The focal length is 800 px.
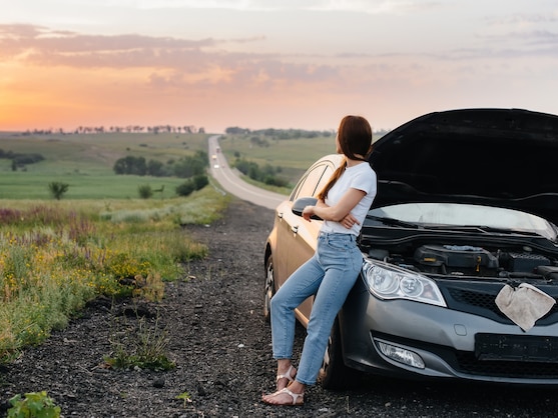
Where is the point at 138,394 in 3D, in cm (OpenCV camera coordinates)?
(-104, 138, 590)

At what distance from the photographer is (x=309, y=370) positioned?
18.6ft

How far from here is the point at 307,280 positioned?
5869 mm

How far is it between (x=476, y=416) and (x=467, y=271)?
1.19 m

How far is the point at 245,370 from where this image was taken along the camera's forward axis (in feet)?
22.2

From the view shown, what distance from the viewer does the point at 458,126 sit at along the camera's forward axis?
20.9ft

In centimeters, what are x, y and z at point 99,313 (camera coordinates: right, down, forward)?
(-197, 115, 873)

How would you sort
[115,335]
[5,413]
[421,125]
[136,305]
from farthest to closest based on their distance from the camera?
[136,305]
[115,335]
[421,125]
[5,413]

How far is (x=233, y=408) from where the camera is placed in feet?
18.6

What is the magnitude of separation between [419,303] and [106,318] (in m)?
4.21

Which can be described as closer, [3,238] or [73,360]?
[73,360]

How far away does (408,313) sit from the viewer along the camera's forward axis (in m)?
5.38

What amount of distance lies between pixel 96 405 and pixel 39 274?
3.98 m

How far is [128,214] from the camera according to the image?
26653 millimetres

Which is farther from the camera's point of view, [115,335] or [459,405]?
[115,335]

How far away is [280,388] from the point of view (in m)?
5.82

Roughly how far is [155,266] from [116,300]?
2.55 meters

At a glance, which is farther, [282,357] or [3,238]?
[3,238]

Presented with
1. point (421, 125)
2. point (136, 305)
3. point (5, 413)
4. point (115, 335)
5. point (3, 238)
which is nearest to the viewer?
point (5, 413)

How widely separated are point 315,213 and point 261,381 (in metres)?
1.58

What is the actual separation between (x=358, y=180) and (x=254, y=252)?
1077cm

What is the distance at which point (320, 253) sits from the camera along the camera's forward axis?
5.77 metres

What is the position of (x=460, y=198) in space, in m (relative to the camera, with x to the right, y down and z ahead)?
(1.62, -0.09, 7.14)
